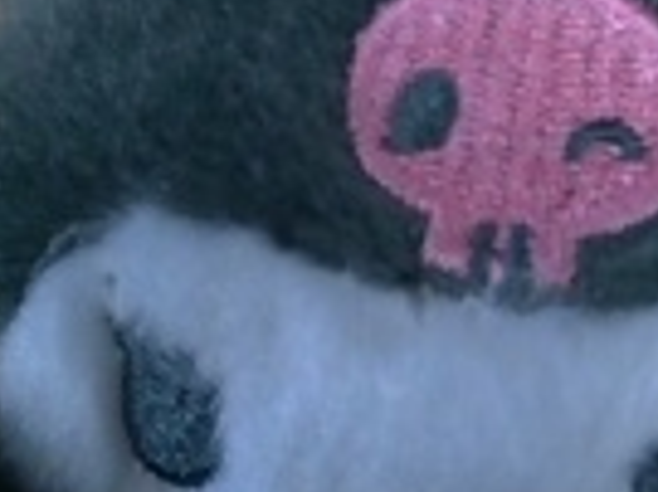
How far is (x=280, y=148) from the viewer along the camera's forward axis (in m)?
0.060

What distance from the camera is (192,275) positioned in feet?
0.212

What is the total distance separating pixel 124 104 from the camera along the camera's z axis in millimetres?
62

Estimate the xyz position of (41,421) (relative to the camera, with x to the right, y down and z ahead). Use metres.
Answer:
(-0.019, 0.012, 0.071)

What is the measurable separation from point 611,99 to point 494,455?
2.2 centimetres

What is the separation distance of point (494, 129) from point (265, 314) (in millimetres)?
18

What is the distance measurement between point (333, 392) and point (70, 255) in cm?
1.8

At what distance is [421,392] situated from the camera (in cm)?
6.3

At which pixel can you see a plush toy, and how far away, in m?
(480, 338), 0.062 m

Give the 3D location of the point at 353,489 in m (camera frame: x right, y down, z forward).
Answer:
(0.002, 0.015, 0.066)

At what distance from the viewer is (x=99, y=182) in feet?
0.210

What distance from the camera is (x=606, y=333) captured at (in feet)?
0.203

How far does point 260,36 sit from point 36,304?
0.077 feet

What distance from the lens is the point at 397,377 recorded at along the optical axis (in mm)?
63

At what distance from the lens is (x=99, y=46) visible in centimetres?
6.2
